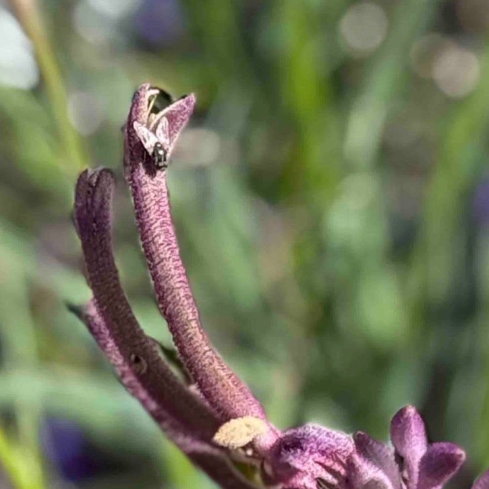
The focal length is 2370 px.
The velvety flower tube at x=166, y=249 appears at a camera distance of 258 mm.
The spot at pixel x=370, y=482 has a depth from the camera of 259 mm.
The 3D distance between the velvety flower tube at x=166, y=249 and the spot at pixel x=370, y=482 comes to 34 mm.
